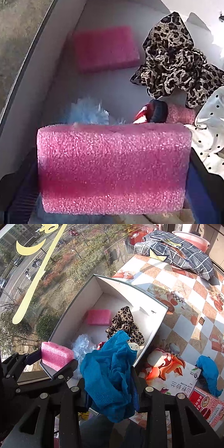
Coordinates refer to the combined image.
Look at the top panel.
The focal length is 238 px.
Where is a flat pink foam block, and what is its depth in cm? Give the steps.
Position in the image: (106, 48)
Edge pixels: (74, 53), (136, 45)
Size in pixels = √((136 − 74)² + (53 − 45)²) = 63 px
Actual size ≈ 7.1 cm
Depth = focal length × actual size / size in pixels = 238 × 7.1 / 63 = 26.8 cm
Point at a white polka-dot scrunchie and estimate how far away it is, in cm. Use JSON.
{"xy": [216, 129], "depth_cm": 20.1}
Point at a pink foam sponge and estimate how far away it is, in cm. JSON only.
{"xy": [114, 168], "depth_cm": 9.9}
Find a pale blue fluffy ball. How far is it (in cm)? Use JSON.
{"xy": [87, 112], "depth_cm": 22.3}
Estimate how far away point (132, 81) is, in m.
0.267
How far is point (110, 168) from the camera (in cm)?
9.9
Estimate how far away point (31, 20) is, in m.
1.158
